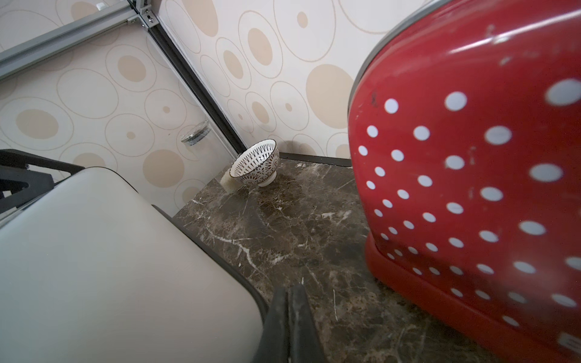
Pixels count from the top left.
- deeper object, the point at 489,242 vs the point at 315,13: point at 315,13
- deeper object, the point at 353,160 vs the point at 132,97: point at 132,97
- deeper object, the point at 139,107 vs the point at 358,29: point at 139,107
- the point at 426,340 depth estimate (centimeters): 15.7
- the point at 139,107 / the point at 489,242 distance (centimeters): 70.1
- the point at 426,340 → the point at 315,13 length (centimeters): 34.3
